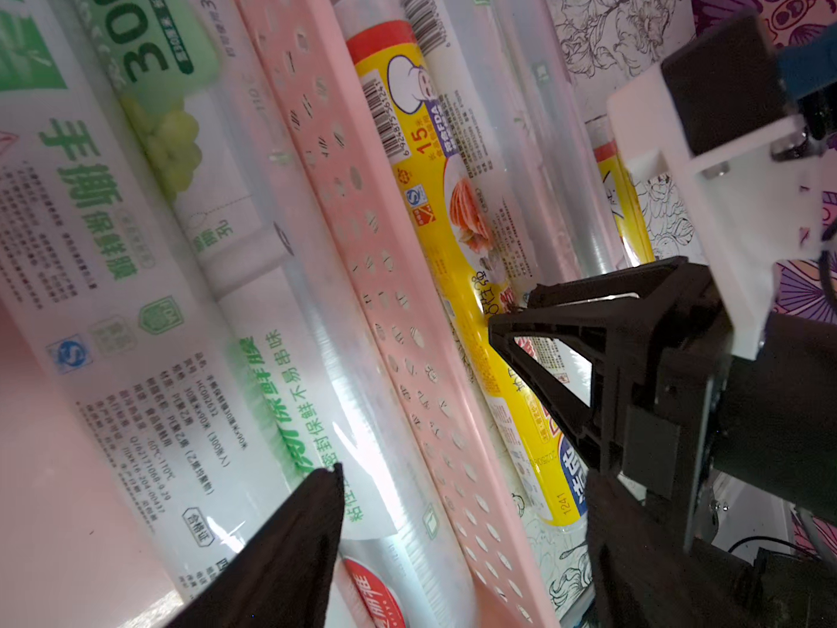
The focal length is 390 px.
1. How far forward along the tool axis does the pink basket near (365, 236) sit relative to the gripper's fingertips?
69 mm ahead.
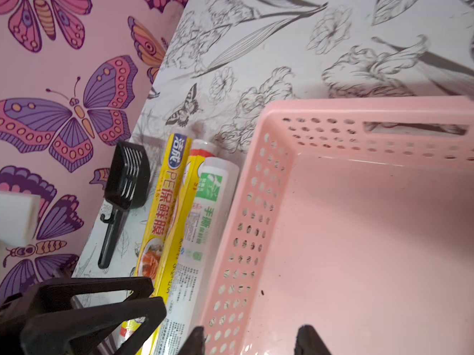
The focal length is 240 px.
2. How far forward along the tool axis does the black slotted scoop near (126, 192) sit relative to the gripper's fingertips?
335 mm ahead.
